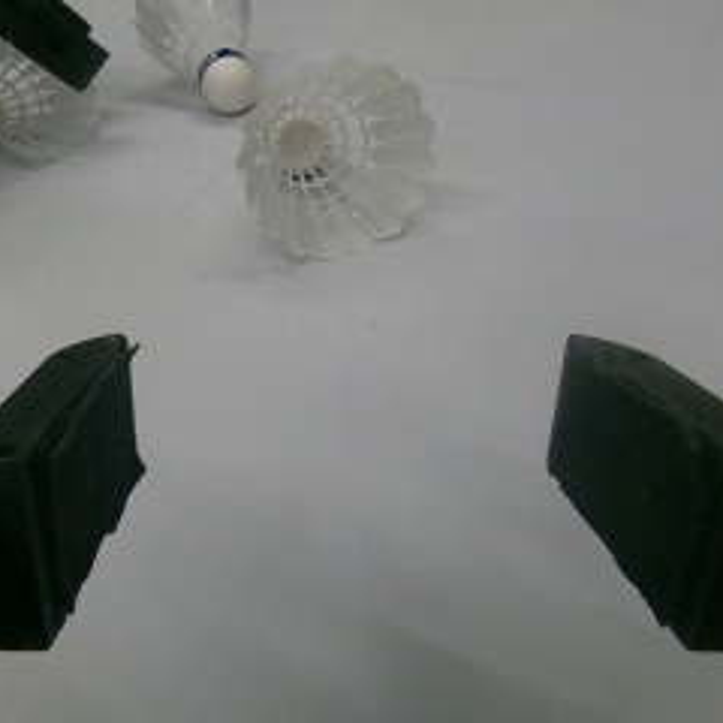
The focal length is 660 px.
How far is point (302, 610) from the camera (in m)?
0.13
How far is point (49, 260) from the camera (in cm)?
24.7
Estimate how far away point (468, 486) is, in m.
0.15
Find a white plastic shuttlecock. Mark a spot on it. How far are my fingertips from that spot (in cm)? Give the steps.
Where the fingertips would meet: pixel (342, 399), depth ≈ 11.2 cm
White plastic shuttlecock: pixel (332, 164), depth ≈ 22.3 cm
Ahead = object depth - fingertip depth = 22.3 - 11.2 = 11.1 cm
Right of the fingertips ≈ 0.5 cm
Down from the fingertips ≈ -7.4 cm
Total distance = √(ahead² + right² + down²) = √(11.1² + 0.5² + (-7.4)²) = 13.3 cm
